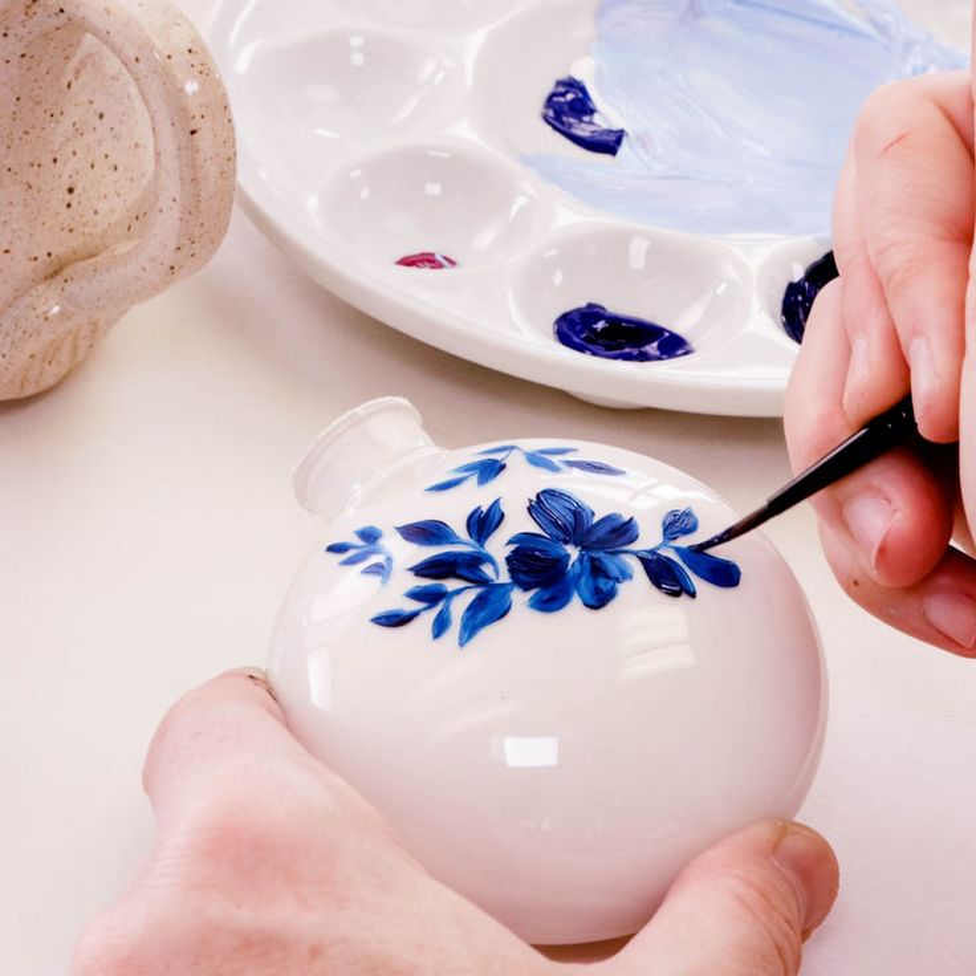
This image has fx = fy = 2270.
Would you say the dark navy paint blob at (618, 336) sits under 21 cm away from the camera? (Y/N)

N

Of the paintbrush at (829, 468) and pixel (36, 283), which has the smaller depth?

paintbrush at (829, 468)

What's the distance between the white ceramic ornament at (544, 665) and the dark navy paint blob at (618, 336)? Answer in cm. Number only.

12.8

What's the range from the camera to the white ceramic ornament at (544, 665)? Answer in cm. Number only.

30.1

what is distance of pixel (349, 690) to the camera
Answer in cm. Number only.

30.5

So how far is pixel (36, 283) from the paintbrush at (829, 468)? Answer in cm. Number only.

14.5

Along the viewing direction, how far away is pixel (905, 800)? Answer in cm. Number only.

34.0

